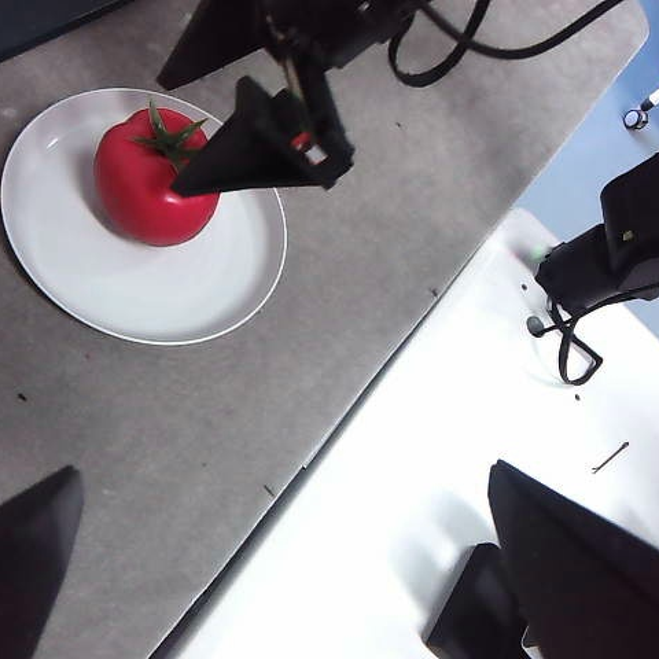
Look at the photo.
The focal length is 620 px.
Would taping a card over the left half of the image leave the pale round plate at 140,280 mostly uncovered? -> no
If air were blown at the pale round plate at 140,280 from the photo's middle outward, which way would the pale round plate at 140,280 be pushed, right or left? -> left
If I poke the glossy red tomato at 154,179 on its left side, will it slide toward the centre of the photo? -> yes
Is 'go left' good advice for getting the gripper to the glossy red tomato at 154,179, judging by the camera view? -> yes
